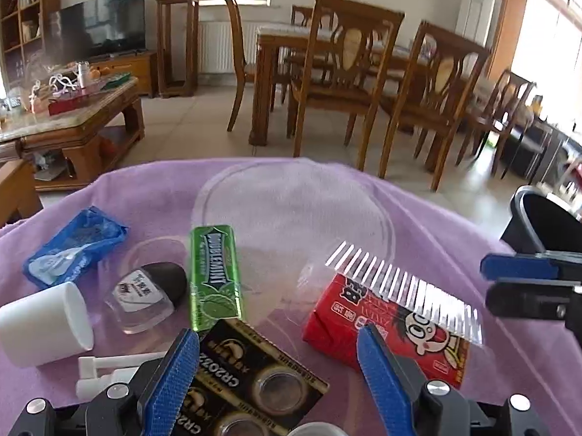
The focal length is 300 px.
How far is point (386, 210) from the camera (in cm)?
23.6
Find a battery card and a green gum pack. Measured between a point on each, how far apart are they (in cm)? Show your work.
Battery card: at (237, 399), depth ≈ 11.3 cm
Green gum pack: at (215, 272), depth ≈ 17.0 cm
Offset across the image ≈ 5.3 cm
Depth offset = 17.0 - 11.3 = 5.7 cm
Distance = sqrt(offset across the image^2 + depth offset^2) = sqrt(5.3^2 + 5.7^2) = 7.8 cm
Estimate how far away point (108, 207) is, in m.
0.211
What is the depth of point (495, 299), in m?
0.097
